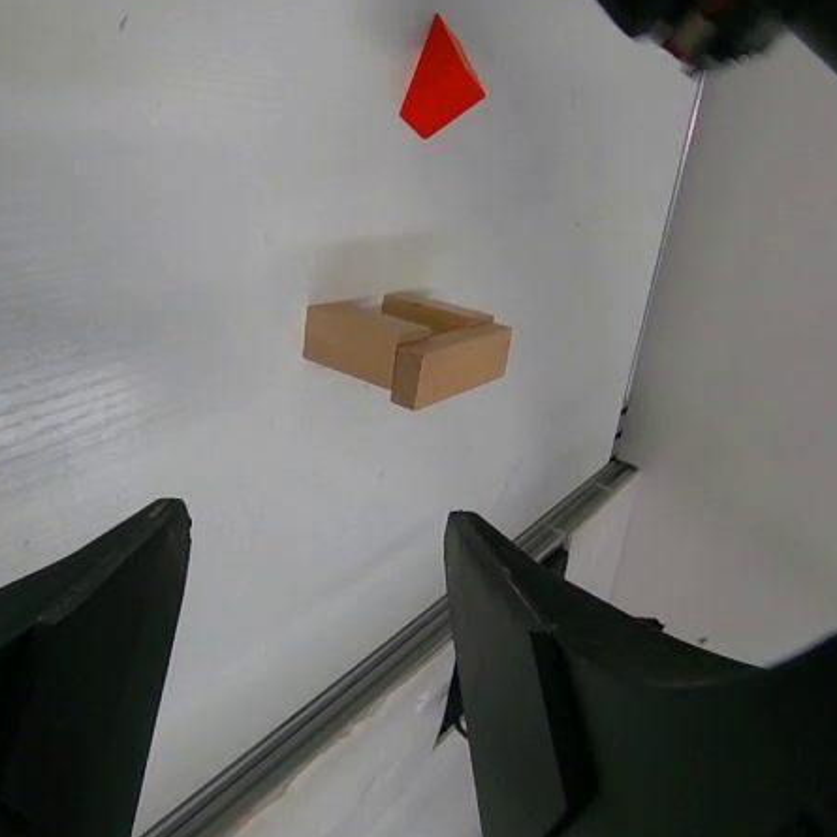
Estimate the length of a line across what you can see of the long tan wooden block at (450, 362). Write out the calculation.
Actual span ≈ 2.7 cm
Edges: (440, 333), (460, 392)
Apparent span = sqrt((460 - 440)^2 + (392 - 333)^2) = 62 px
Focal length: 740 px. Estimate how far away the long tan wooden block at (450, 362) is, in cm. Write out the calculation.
Depth = focal length * actual span / apparent span = 740 * 2.7 / 62 = 32.2 cm
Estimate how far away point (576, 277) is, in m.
0.540
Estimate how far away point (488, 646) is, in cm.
10.1
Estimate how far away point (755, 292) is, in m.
0.702
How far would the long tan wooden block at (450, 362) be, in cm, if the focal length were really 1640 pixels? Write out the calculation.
Depth = focal length * actual span / apparent span = 1640 * 2.7 / 62 = 71.4 cm
